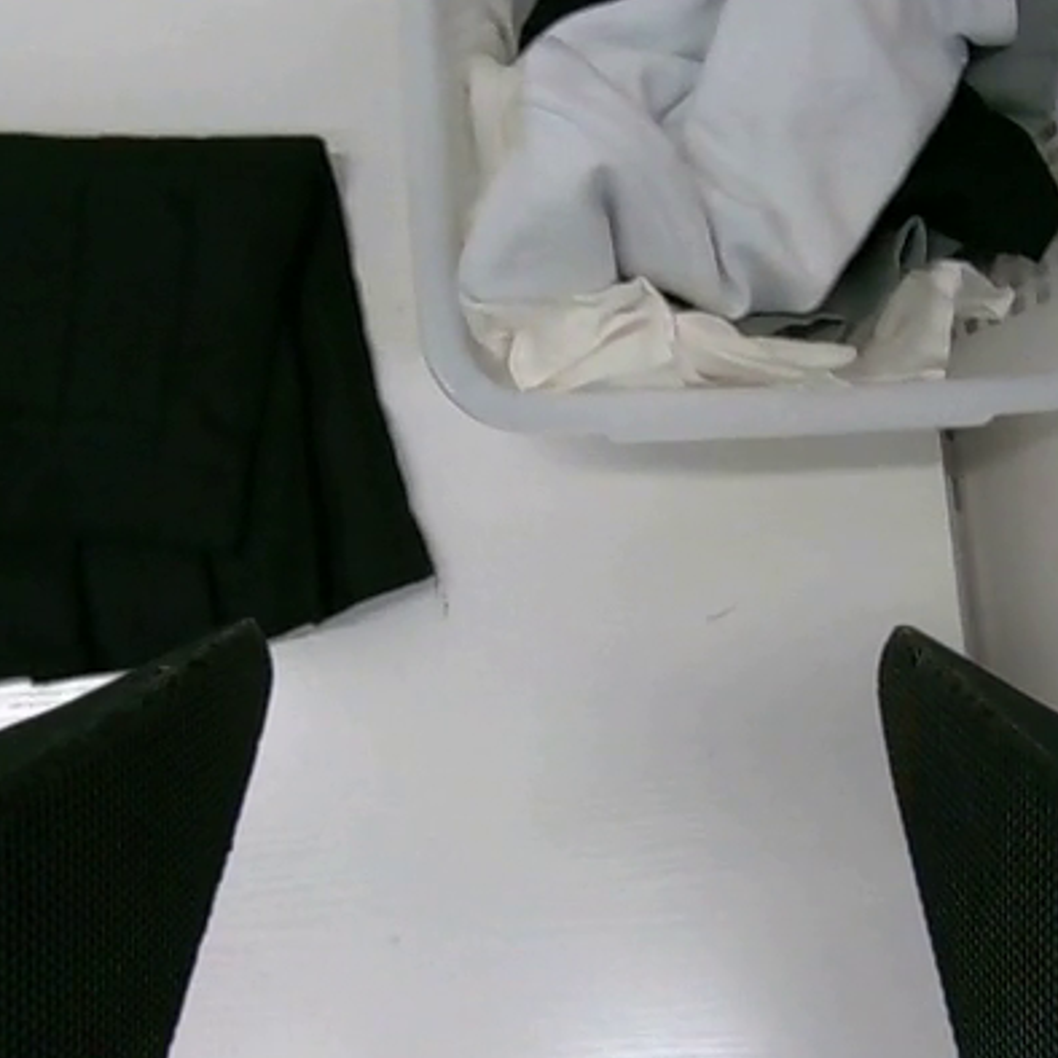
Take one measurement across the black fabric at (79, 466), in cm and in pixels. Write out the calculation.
Actual size ≈ 21.7 cm
Edge pixels: (79, 140), (79, 672)
Size in pixels = 672 - 140 = 532 px
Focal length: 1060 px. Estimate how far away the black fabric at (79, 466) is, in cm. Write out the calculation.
Depth = focal length * actual size / size in pixels = 1060 * 21.7 / 532 = 43.2 cm
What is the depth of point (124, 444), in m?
0.423
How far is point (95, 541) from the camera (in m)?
0.421
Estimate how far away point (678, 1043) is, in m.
0.433
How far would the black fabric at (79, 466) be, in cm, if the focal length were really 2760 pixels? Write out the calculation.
Depth = focal length * actual size / size in pixels = 2760 * 21.7 / 532 = 112.6 cm
